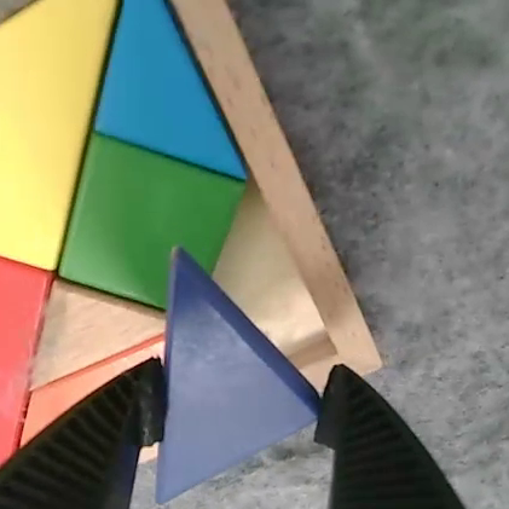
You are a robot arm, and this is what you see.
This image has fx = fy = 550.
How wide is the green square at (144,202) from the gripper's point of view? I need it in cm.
3.9 cm
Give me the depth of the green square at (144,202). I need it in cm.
13.6 cm
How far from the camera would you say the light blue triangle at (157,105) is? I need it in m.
0.126 m
